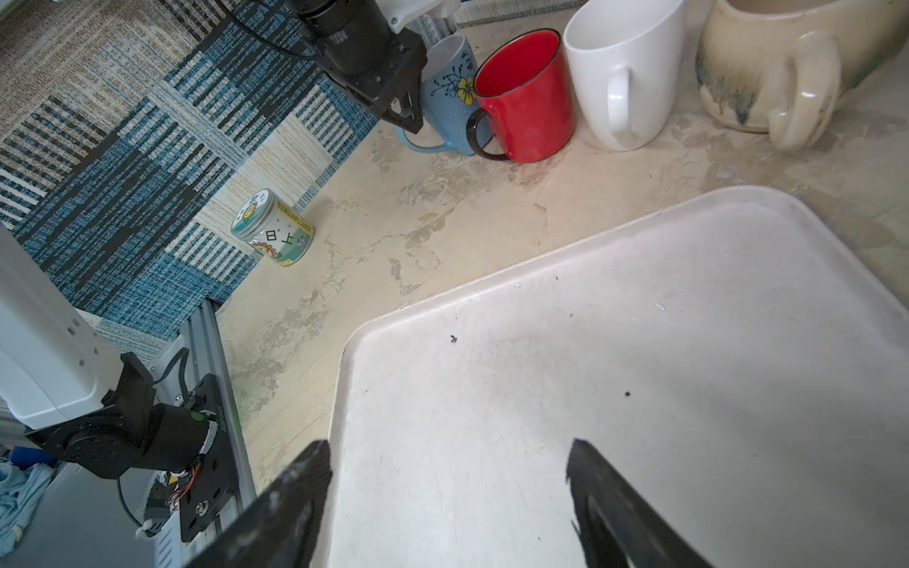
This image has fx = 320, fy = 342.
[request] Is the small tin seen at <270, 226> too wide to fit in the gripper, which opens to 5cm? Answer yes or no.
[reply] Yes
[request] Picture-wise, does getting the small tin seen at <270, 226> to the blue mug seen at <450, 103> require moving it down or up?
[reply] up
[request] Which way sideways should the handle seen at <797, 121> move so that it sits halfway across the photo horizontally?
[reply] left
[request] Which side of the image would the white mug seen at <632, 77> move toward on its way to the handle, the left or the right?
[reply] right
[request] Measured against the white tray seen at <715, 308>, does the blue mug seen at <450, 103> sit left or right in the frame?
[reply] left
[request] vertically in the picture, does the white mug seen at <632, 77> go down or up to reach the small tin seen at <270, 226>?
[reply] down
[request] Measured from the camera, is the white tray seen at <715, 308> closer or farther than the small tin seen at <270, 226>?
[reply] closer
